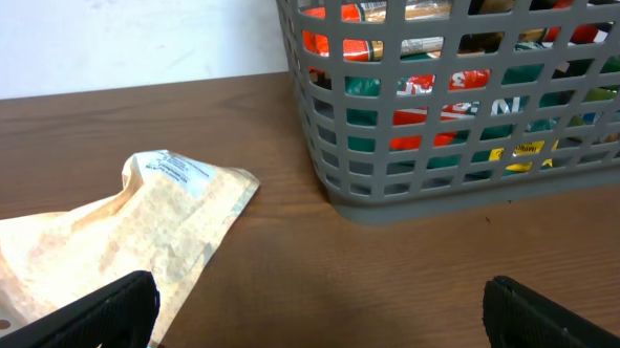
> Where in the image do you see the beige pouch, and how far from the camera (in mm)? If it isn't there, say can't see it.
(120, 234), 264 mm
